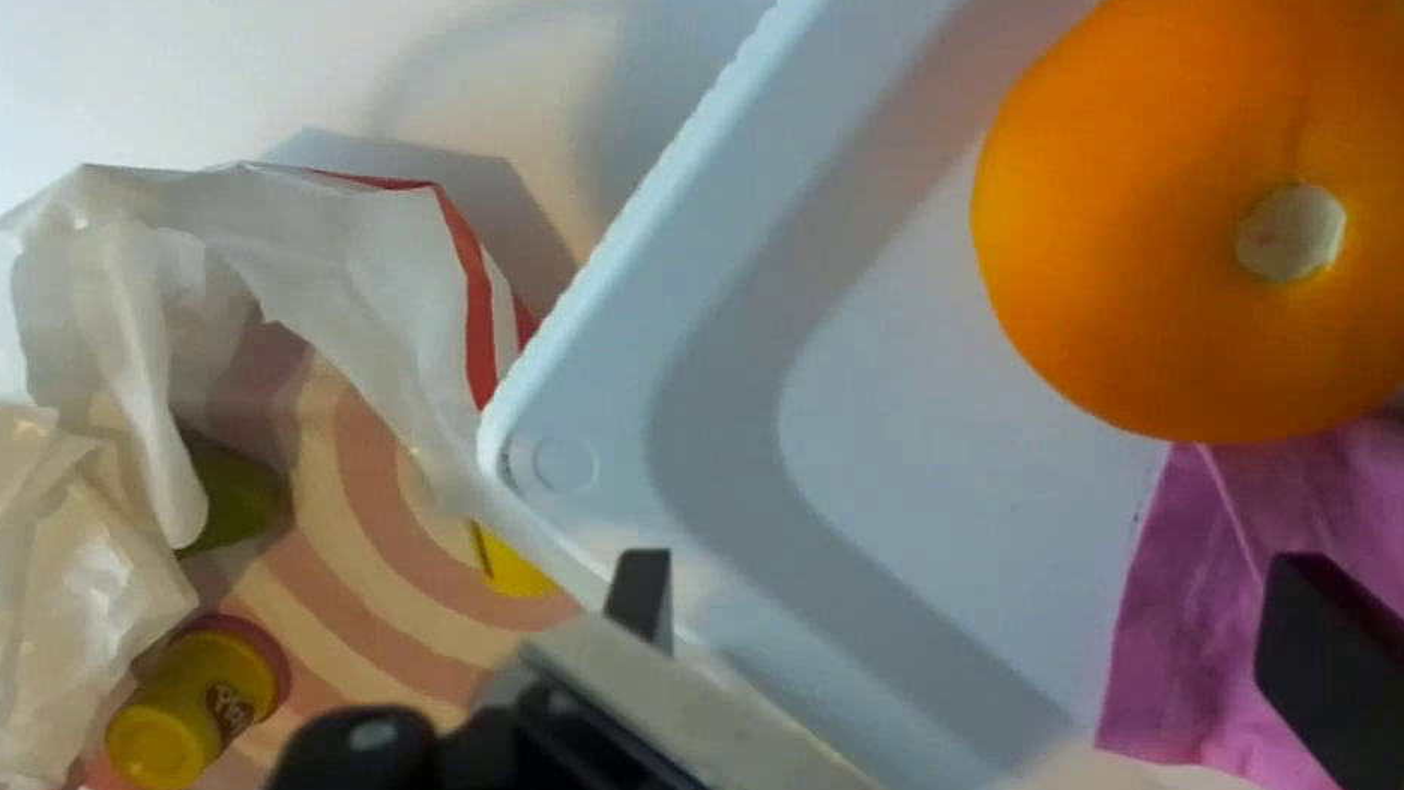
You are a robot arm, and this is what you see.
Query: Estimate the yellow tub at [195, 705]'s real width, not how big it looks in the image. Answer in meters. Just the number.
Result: 0.042
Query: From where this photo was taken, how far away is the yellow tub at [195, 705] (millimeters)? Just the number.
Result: 413
